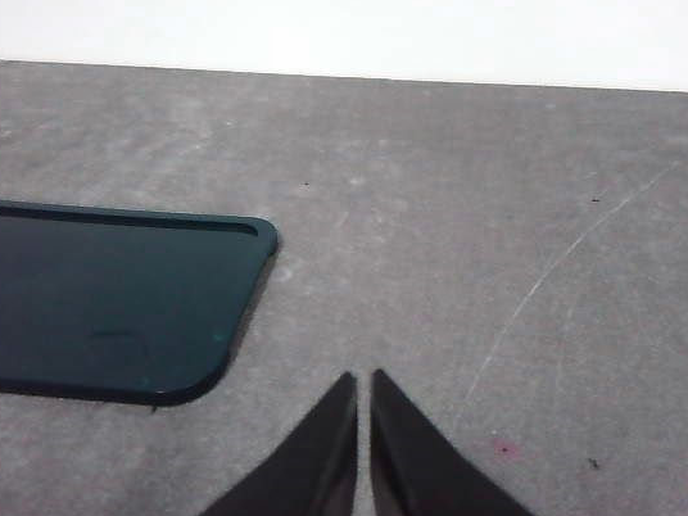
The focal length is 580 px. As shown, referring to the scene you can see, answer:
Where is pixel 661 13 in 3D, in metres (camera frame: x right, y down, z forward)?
(0.346, -0.267, 0.621)

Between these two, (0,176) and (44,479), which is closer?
(44,479)

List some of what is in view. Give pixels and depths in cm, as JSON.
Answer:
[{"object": "flat dark tray", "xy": [95, 317], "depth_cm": 31.9}]

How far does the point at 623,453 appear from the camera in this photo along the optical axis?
0.819 ft

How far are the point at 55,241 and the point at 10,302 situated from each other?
0.065 metres

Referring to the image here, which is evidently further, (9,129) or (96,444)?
(9,129)

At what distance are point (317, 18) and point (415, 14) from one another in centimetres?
11.2

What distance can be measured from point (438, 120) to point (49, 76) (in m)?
0.458

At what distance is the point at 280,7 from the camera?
665 mm

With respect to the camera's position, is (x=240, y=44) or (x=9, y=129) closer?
(x=9, y=129)

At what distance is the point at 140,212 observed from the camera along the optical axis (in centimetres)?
41.2

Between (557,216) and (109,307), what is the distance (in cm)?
30.9

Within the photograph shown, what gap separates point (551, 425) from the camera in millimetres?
262

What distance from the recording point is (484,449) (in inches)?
9.90

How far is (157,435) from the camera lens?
0.849ft

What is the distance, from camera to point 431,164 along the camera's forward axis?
0.497 m

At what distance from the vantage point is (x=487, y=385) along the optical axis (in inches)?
11.14

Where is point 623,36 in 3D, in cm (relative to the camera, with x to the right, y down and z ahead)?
(31.2, -24.8, 63.9)
